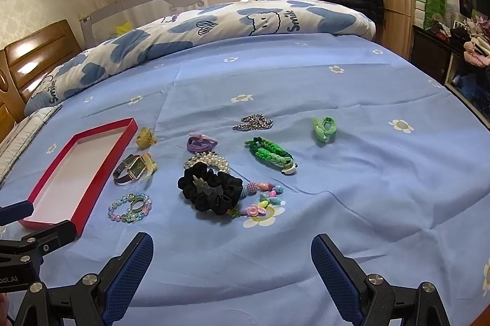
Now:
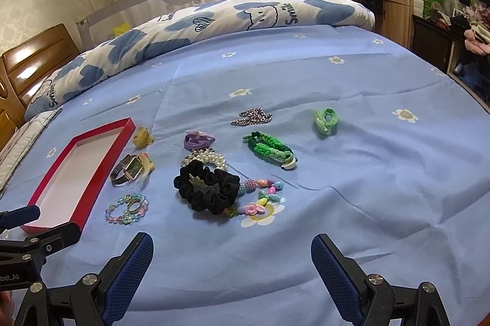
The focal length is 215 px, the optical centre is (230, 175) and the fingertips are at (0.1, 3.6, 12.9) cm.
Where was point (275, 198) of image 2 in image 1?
[275, 201]
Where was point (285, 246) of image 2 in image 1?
[283, 246]
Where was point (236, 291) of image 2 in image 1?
[237, 288]
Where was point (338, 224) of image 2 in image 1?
[334, 226]
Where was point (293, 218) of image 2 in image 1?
[292, 220]
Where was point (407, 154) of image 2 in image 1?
[401, 162]
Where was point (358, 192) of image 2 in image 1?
[354, 197]
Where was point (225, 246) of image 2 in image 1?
[226, 245]
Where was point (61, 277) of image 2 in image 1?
[61, 275]
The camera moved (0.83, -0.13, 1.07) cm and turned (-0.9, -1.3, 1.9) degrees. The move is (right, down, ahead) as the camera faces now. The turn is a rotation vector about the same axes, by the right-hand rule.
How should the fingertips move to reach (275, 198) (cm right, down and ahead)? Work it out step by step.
Match in image 1: (275, 201)
Lens distortion: small
With the camera's turn undone = (275, 201) rotated by (0.9, 1.3, -1.9) degrees = (281, 196)
Shift in x = 281 − 275 = 6 px, too small to triangulate
Estimated depth ≈ 22.6 cm
Right of the camera = (x − centre x) × depth ÷ focal length = (275 − 230) × 22.6 ÷ 215 = 4.7 cm
Down from the camera = (y − centre y) × depth ÷ focal length = (198 − 175) × 22.6 ÷ 215 = 2.4 cm
Offset = (right, down, depth) − fingertips = (4.7, 2.4, 22.6) − (0.1, 3.6, 12.9) = (4.6, -1.2, 9.7) cm
Between the fingers? no
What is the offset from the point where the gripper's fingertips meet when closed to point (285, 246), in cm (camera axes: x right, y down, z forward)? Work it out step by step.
Match in image 1: (283, 246)
Lens distortion: small
With the camera's turn undone = (283, 246) rotated by (0.9, 1.3, -1.9) degrees = (290, 241)
Shift in x = 290 − 285 = 5 px, too small to triangulate
Estimated depth ≈ 18.4 cm
Right of the camera ≈ 4.9 cm
Down from the camera ≈ 6.4 cm
Offset = (right, down, depth) − fingertips = (4.9, 6.4, 18.4) − (0.1, 3.6, 12.9) = (4.8, 2.8, 5.5) cm
Between the fingers? no
